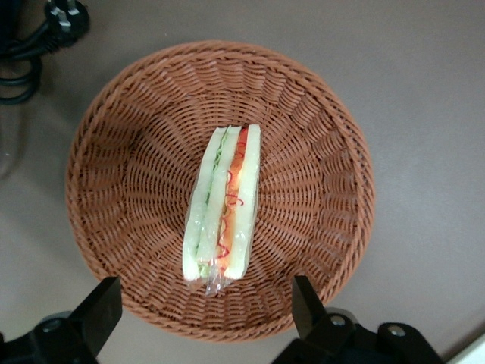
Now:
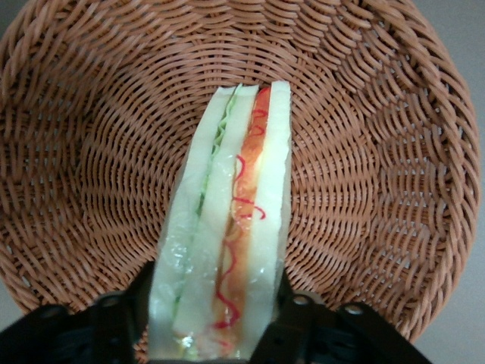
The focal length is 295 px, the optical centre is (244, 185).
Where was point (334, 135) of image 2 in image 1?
[291, 155]
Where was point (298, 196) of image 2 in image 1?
[269, 195]
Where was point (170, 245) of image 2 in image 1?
[192, 219]
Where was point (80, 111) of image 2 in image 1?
[127, 143]
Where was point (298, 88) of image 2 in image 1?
[266, 126]
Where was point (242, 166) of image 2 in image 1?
[231, 176]
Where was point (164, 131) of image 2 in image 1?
[181, 155]
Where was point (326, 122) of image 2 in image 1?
[285, 147]
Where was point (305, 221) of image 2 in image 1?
[274, 211]
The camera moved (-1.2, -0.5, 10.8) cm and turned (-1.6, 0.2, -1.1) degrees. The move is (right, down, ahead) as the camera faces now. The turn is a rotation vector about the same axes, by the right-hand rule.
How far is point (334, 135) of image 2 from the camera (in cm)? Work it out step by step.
Same point in image 1: (291, 155)
Lens distortion: small
Corrected for the turn = (291, 155) rotated by (1.6, -0.2, 1.1) degrees = (291, 148)
Shift in x = 291 - 334 = -43 px
Pixels from centre = 291 - 244 = 47 px
Depth = (focal length * move right - pixels from centre * move ahead) / shift = (295 * (-1.2) - 47 * 10.8) / (-43) = (-354 - 507.6) / (-43) = -861.6 / (-43) = 20.0 cm
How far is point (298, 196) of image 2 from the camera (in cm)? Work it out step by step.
Same point in image 1: (269, 195)
Lens distortion: small
Corrected for the turn = (269, 195) rotated by (1.6, -0.2, 1.1) degrees = (268, 187)
Shift in x = 268 - 298 = -30 px
Pixels from centre = 268 - 244 = 24 px
Depth = (focal length * move right - pixels from centre * move ahead) / shift = (295 * (-1.2) - 24 * 10.8) / (-30) = (-354 - 259.2) / (-30) = -613.2 / (-30) = 20.4 cm
